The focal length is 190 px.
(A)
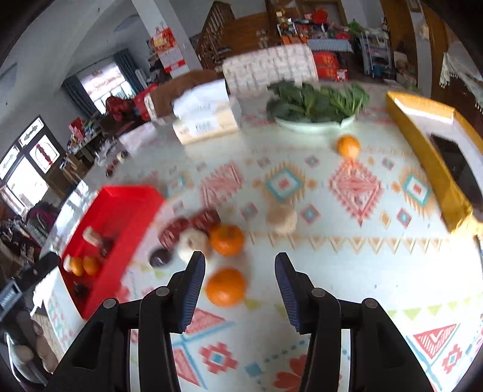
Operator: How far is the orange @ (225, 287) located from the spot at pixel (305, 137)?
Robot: Approx. 25.8 centimetres
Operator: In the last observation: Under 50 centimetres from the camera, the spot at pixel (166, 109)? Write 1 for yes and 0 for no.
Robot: 0
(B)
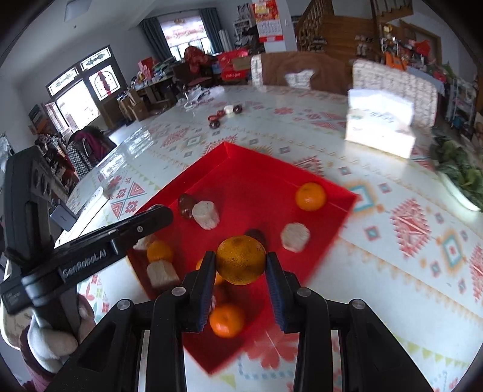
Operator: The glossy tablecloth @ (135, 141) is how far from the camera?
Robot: Approx. 56.3 centimetres
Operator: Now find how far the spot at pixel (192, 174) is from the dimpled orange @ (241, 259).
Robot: Approx. 22.0 centimetres
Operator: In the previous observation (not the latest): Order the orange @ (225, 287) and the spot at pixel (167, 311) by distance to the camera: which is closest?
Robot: The spot at pixel (167, 311)
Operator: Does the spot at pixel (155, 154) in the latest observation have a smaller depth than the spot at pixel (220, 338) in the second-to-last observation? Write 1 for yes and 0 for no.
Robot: 0
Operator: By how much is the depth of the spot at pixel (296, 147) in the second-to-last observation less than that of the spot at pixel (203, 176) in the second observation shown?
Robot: 4.4 centimetres
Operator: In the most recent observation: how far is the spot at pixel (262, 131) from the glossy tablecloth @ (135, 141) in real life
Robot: Approx. 46.8 centimetres
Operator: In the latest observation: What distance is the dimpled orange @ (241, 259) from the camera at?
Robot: Approx. 10.8 centimetres
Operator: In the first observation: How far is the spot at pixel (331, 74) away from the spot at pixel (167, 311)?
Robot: Approx. 233.1 centimetres
